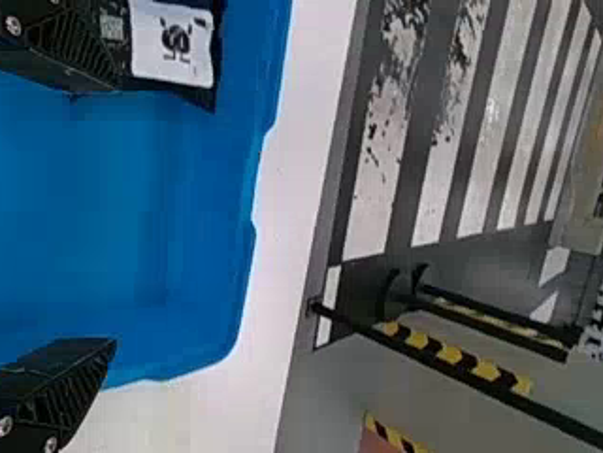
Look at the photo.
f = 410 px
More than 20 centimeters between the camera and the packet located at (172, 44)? Yes
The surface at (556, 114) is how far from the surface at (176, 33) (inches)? Around 203.7 inches, point to point.
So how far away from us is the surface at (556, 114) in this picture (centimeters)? Estimated at 452.0 centimeters.
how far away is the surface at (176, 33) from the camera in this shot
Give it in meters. That's 0.277 meters.
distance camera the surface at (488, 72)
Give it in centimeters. Depth: 285.8 centimeters.
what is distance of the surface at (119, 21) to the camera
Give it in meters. Around 0.249 meters.
